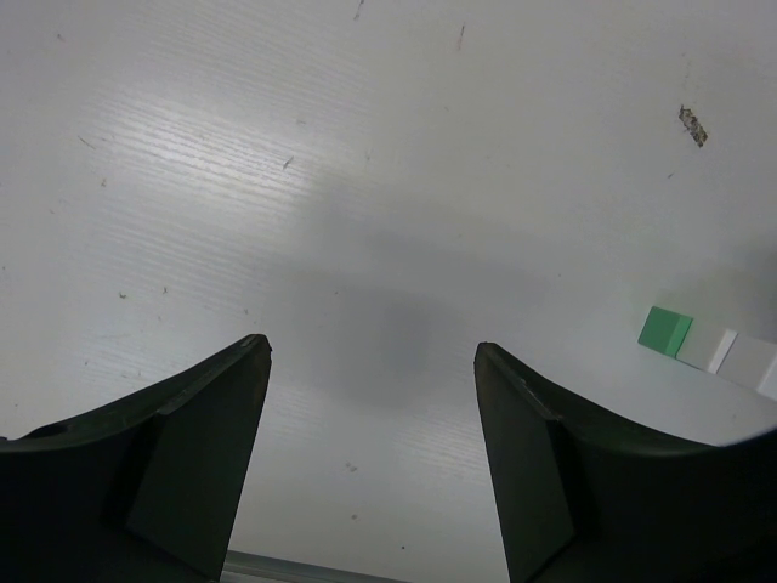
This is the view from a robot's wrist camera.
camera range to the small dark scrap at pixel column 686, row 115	32.4 cm
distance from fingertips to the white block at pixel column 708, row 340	26.2 cm
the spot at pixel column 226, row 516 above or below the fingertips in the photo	below
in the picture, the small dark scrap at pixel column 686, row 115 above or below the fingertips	above
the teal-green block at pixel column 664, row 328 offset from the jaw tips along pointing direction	11.3 cm
